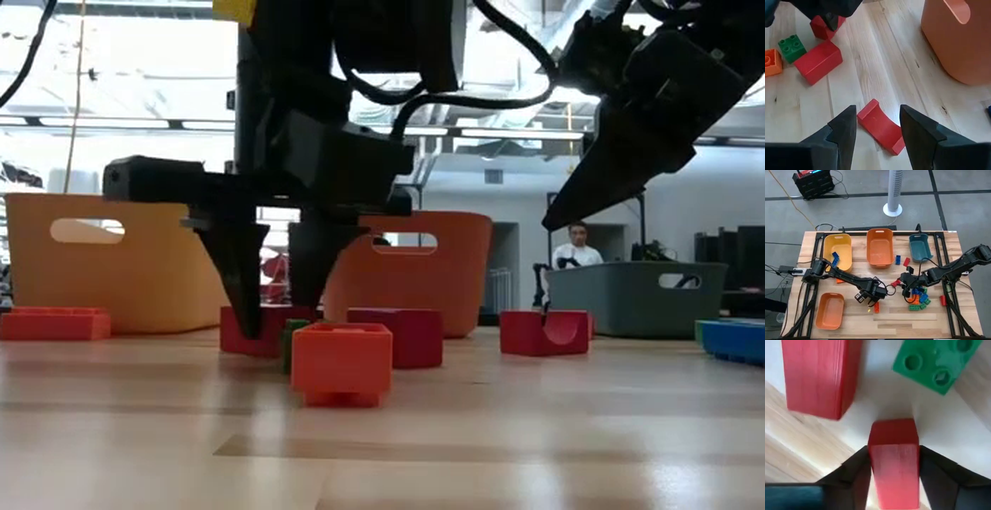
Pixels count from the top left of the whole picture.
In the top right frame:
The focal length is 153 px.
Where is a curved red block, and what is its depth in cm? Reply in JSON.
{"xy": [881, 125], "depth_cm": 18.7}
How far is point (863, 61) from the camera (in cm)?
23.8
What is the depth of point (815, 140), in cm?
6.0
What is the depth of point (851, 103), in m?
0.209
